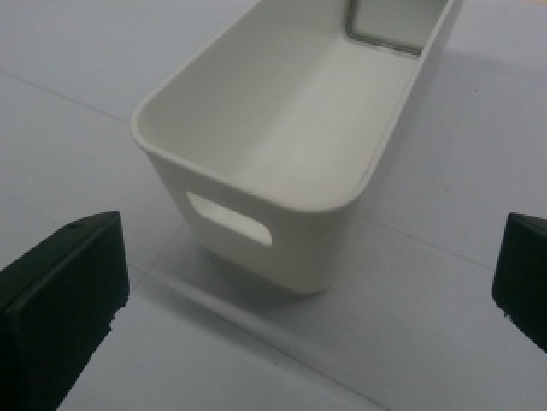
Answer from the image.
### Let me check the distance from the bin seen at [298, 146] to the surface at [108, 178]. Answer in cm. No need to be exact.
14 cm

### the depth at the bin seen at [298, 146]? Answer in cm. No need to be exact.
26 cm

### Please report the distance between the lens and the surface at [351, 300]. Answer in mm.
200 mm

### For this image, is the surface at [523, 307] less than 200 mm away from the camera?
yes

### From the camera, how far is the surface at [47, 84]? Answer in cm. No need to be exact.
33 cm

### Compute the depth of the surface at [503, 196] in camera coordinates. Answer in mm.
232 mm

